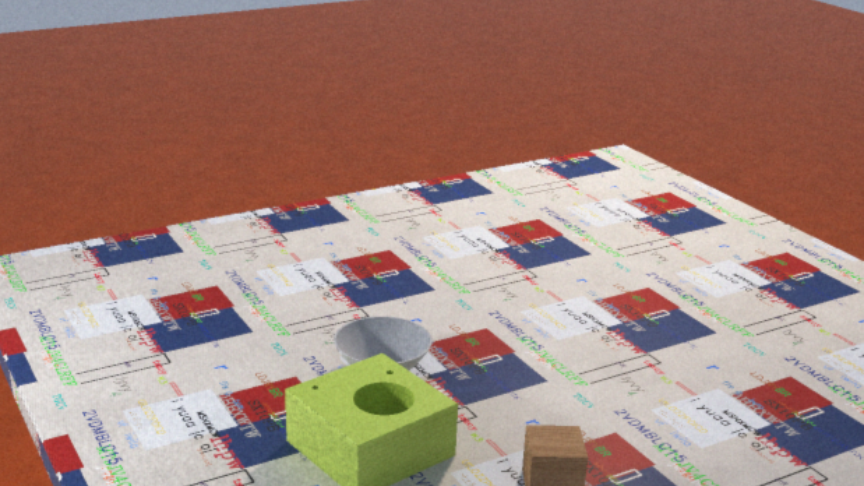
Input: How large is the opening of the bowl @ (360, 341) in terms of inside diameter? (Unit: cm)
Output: 8cm
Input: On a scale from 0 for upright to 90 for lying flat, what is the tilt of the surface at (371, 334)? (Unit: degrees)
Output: 36 degrees
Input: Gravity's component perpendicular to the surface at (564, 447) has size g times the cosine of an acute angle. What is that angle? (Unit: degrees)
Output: 0 degrees
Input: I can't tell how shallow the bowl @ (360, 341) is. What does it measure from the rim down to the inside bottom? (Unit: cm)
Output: 3cm
